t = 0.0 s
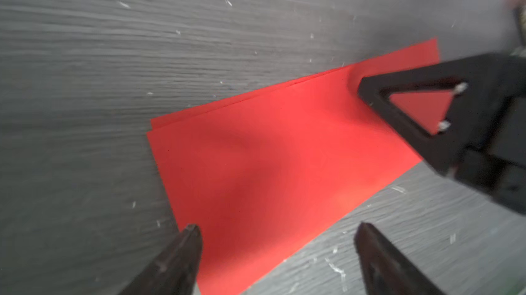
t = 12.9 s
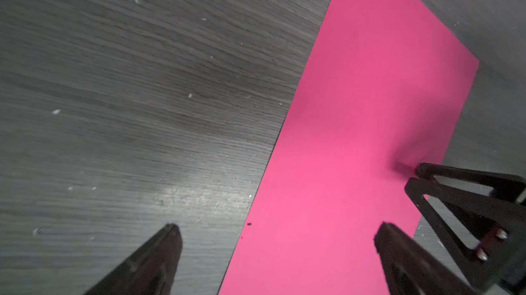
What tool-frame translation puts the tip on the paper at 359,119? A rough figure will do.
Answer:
right by 8 centimetres / up by 0 centimetres / forward by 11 centimetres
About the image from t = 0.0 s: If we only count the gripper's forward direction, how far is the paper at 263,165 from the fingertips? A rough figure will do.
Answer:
5 centimetres
